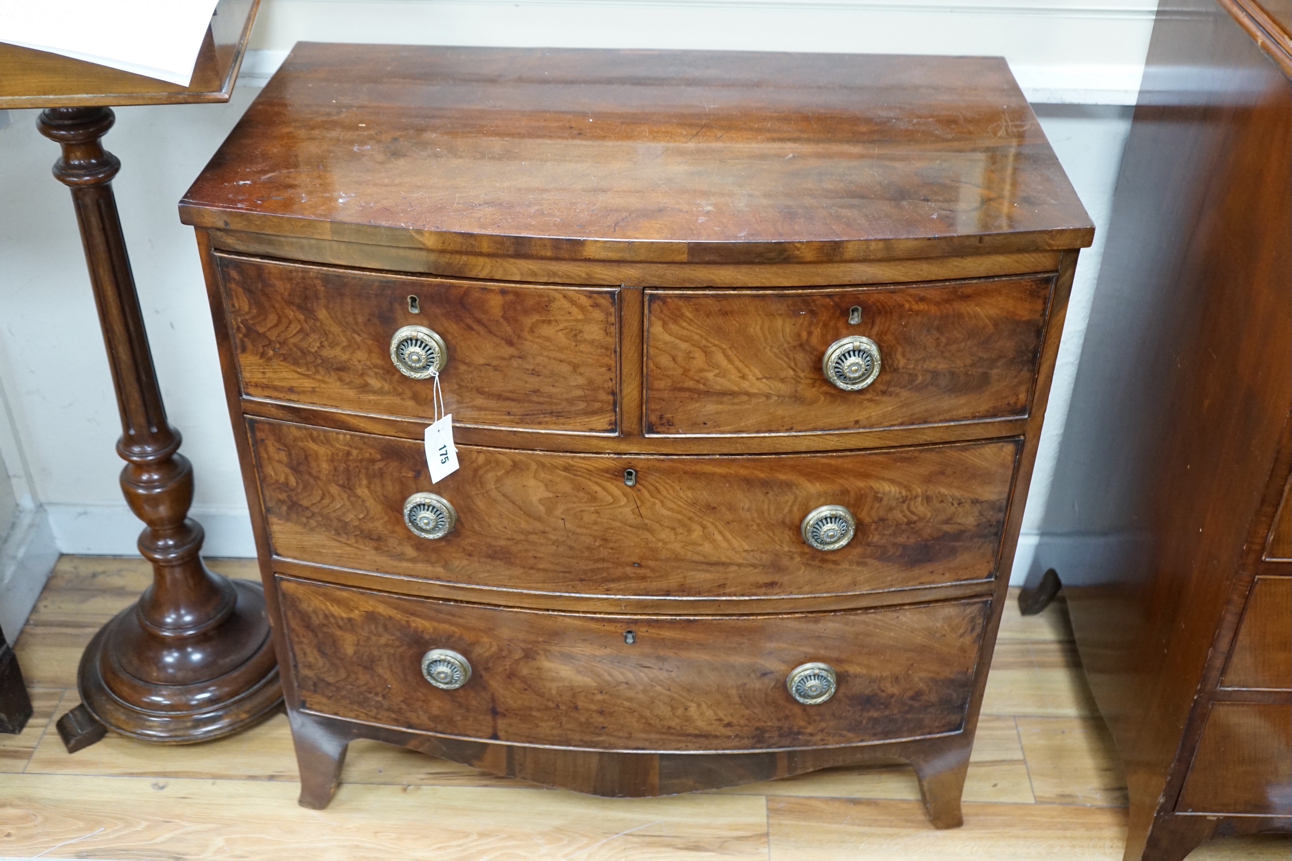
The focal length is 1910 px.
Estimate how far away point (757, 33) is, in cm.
230.3
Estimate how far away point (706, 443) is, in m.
1.98
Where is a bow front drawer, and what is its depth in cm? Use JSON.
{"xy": [638, 518], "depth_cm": 203.2}
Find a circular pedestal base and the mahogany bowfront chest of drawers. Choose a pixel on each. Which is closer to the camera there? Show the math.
Circular pedestal base: pixel (193, 698), depth ≈ 242.7 cm
Mahogany bowfront chest of drawers: pixel (640, 399), depth ≈ 194.5 cm
Depths: 194.5 < 242.7
Closer: mahogany bowfront chest of drawers
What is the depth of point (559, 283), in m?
1.88
